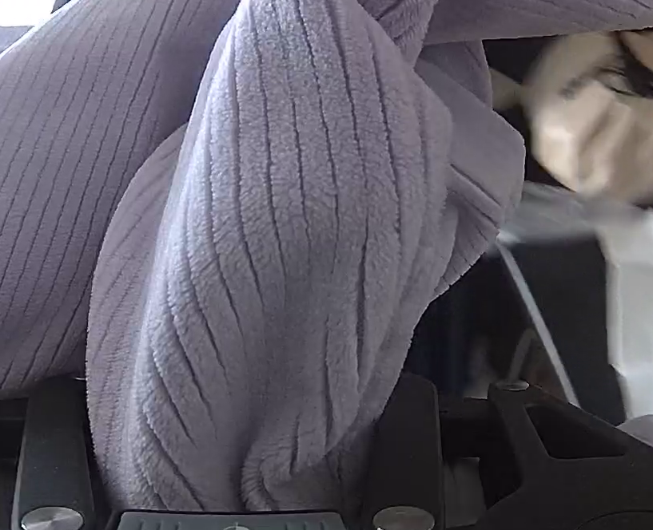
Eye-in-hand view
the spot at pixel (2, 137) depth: 80 mm
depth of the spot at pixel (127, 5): 89 mm
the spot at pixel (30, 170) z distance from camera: 82 mm
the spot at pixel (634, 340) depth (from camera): 325 mm
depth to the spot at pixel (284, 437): 72 mm
